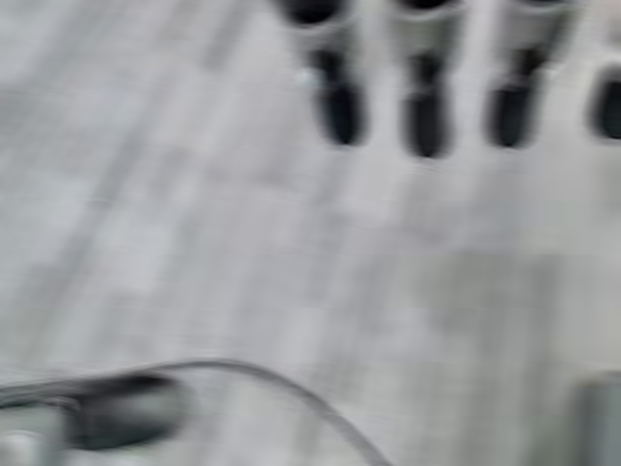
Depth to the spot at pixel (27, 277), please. 59.5 cm
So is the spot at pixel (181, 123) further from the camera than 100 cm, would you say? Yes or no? no
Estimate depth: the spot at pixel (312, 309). 64.9 cm
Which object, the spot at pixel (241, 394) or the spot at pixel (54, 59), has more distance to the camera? the spot at pixel (54, 59)
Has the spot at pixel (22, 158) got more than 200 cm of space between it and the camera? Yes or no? no
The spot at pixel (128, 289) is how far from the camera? 61.2 cm
